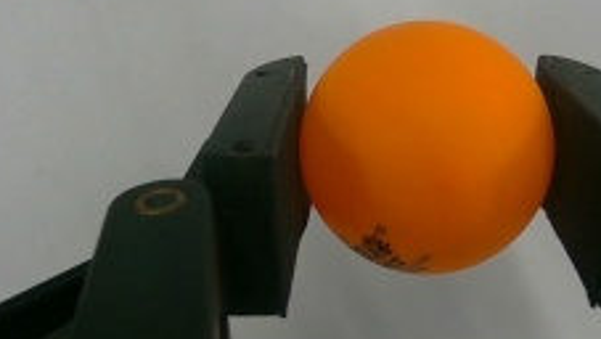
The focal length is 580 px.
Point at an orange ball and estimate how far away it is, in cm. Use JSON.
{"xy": [424, 133], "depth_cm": 8.6}
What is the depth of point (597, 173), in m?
0.082
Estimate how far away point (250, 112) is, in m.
0.089
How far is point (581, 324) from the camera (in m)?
0.161
